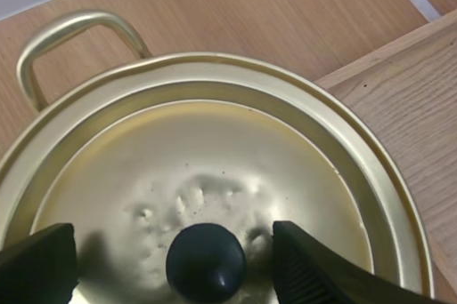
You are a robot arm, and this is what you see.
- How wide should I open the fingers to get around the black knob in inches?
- That'd be about 1 inch.
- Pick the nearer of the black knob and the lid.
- The black knob is closer.
